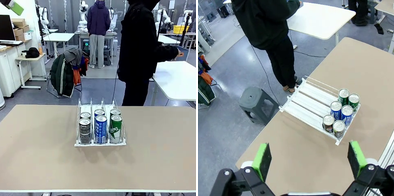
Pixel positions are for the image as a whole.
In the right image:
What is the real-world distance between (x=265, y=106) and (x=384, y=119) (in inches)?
61.08

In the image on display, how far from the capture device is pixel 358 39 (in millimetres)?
2279

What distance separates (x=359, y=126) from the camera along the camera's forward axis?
0.69m

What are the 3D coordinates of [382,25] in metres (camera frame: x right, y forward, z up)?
(1.736, 2.381, 1.499)

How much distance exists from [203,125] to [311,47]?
227.1 centimetres

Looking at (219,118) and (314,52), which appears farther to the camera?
(314,52)

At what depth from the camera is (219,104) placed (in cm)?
222.1

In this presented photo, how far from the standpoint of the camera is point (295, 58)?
2367 mm

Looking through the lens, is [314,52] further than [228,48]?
No

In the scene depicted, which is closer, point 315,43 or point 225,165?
point 225,165

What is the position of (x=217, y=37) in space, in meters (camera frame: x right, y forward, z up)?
(-2.378, 3.709, 1.792)

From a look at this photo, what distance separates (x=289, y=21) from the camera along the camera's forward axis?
4.515ft

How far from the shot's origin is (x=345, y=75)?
864 millimetres

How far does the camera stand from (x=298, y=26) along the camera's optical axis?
128.2cm

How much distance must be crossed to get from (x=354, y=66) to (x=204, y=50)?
385.9cm

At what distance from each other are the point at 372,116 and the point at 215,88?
2.61 meters

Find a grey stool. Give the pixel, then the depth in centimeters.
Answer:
(256, 104), 150.5 centimeters

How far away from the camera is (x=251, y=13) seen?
94.4cm
